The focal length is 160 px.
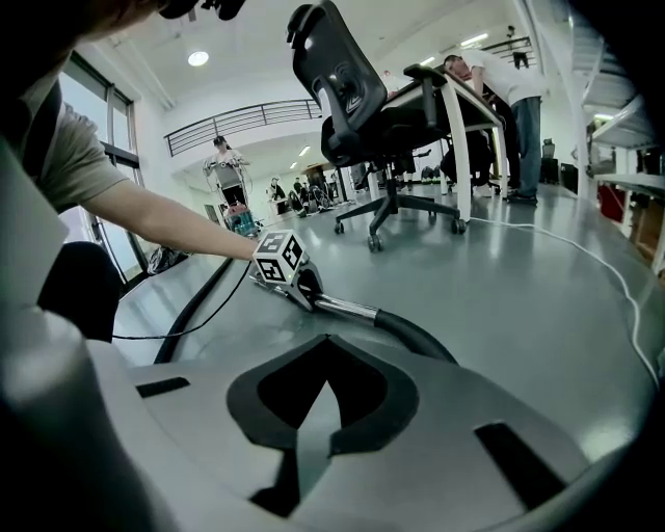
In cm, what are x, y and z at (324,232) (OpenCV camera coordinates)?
(-2.3, -20.3, 111.0)

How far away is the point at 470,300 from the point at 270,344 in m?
0.45

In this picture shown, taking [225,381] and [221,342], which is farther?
[221,342]

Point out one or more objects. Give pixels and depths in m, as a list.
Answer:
- hose [416,334]: 0.210 m

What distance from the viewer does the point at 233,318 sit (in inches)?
16.80

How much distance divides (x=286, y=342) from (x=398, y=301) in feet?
0.87

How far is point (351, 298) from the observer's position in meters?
0.39

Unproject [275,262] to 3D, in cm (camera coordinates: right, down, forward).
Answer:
(-8.9, 0.3, 26.0)

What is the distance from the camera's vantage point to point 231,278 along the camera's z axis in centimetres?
73.9

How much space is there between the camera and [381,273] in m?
0.46

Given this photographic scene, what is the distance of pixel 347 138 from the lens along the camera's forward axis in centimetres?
49.7

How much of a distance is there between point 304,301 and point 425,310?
264 mm

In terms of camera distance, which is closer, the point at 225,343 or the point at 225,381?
the point at 225,381

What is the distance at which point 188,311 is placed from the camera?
1.575ft

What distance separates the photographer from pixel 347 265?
1.841 ft

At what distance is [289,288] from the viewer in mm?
317

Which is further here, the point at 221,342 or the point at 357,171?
the point at 357,171

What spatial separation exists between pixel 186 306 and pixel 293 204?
1.99 metres
